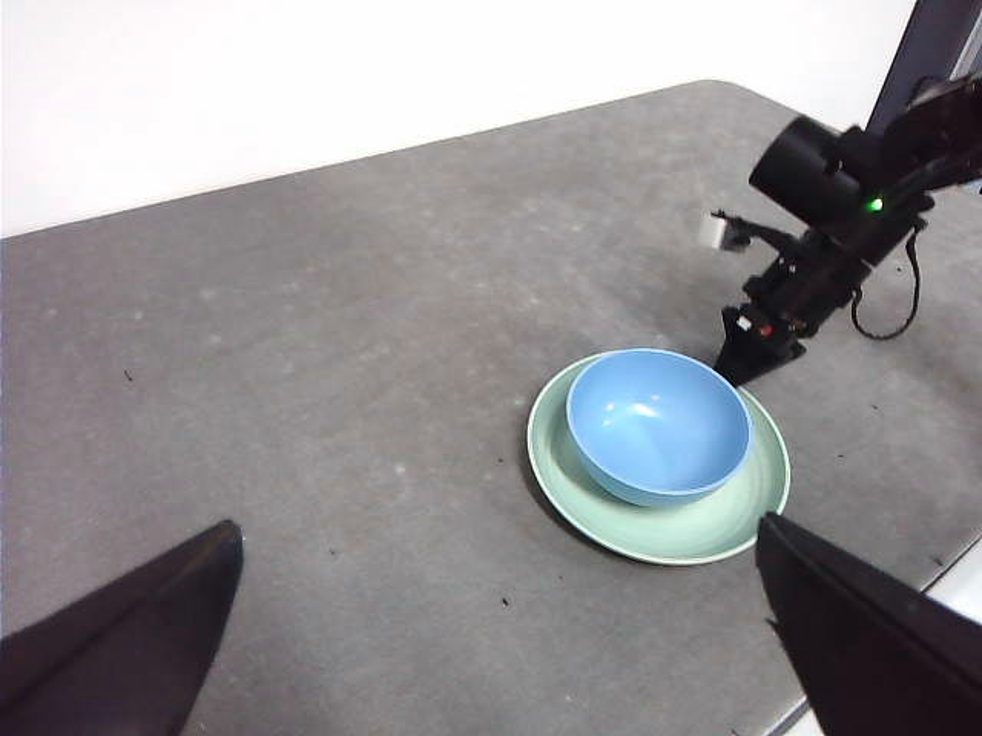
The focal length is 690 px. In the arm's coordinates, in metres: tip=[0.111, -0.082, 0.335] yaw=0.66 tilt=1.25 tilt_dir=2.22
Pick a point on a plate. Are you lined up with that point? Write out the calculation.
Plate: at (675, 529)
Where the gripper would land if lowered straight down: below the picture
Error right in the picture ~ 0.135 m
Error up in the picture ~ 0.243 m
Picture right, in the arm's axes = (cos(yaw), sin(yaw)) = (cos(0.66), sin(0.66)) = (0.790, 0.613)
Picture up, in the arm's axes = (-sin(yaw), cos(yaw)) = (-0.613, 0.790)
Move = error right * picture right + error up * picture up = 0.135 * (0.790, 0.613) + 0.243 * (-0.613, 0.790) = (-0.042, 0.275) m
Target = tip + move = (0.111, -0.082) + (-0.042, 0.275) = (0.069, 0.193) m
Length of the move = sqrt((-0.042)**2 + 0.275**2) = 0.278 m
Lined up (within 0.02 m)? 0.278 >= 0.02, so no
